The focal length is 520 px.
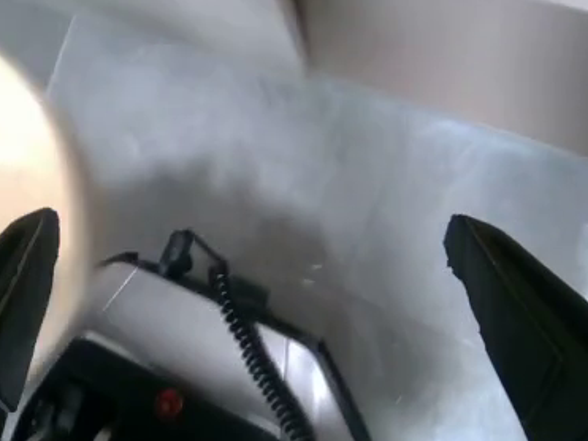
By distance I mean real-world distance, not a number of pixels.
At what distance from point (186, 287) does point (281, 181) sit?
10.65 inches

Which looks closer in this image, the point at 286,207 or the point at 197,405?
the point at 197,405

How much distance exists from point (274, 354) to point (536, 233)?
389 mm

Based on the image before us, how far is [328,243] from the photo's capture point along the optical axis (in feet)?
2.425

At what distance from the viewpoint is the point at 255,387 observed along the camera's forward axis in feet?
1.649

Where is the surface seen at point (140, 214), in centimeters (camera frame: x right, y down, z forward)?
(-24.1, -0.9, 78.9)

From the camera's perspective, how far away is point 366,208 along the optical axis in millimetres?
732

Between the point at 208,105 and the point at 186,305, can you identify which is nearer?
the point at 186,305

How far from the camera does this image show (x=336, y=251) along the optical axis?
0.738m

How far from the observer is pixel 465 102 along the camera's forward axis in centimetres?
56.5

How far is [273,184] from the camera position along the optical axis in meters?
0.753

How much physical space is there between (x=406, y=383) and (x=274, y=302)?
0.675 ft

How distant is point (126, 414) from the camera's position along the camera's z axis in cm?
52.8

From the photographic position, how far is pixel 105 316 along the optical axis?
1.772 feet

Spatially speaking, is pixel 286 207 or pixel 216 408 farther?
pixel 286 207

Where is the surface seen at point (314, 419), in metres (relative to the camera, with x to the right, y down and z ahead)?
(0.018, 0.188, 0.494)

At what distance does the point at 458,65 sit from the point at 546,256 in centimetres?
28.8

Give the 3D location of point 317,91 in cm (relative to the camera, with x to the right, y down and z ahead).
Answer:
(2.9, -17.9, 74.4)

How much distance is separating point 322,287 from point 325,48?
32.3 centimetres

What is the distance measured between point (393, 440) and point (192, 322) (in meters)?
0.371

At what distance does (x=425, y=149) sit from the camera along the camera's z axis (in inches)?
28.35
